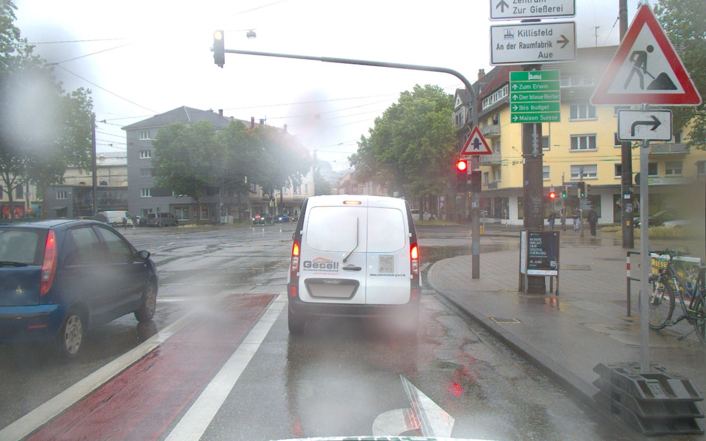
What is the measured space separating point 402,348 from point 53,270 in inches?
156

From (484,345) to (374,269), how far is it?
160 cm

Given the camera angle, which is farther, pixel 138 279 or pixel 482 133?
pixel 482 133

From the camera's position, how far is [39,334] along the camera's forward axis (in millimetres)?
5881

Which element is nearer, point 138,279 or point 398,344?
point 398,344

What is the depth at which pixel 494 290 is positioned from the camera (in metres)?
12.6

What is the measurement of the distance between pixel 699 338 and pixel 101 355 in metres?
7.03

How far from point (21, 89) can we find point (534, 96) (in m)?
41.4

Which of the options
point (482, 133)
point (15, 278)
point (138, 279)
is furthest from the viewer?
point (482, 133)

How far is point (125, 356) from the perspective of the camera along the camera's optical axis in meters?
6.52

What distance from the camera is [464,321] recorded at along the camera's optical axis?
29.6 ft

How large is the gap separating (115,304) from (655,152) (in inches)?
2237

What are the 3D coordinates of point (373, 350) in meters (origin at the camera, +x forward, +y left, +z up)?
(7.24, -0.17, -1.55)

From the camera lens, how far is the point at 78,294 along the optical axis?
6.28m

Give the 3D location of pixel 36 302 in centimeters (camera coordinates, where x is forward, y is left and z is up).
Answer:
(592, 321, -81)

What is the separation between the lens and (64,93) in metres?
74.5

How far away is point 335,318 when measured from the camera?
7410mm

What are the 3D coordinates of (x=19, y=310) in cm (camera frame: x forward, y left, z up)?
(581, 332, -87)

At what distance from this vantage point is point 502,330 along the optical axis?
7914 millimetres

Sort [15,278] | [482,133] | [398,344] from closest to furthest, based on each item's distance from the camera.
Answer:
1. [15,278]
2. [398,344]
3. [482,133]

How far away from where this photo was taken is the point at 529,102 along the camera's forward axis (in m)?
11.9

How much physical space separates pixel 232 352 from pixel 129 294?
1601 millimetres

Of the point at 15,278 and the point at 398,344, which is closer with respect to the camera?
the point at 15,278
